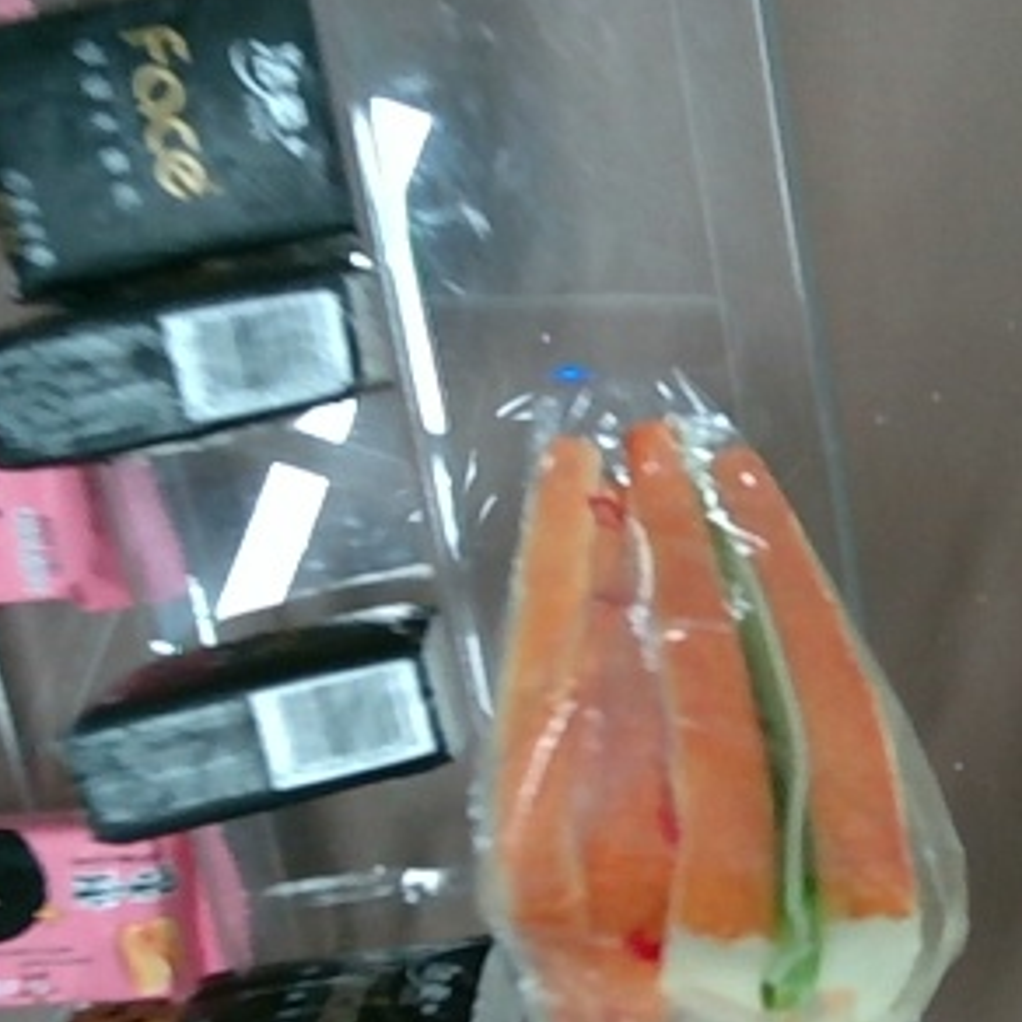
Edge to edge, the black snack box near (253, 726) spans 3.5 cm.
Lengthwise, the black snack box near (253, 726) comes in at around 7.1 cm.
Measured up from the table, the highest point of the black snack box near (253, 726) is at 14.4 cm.
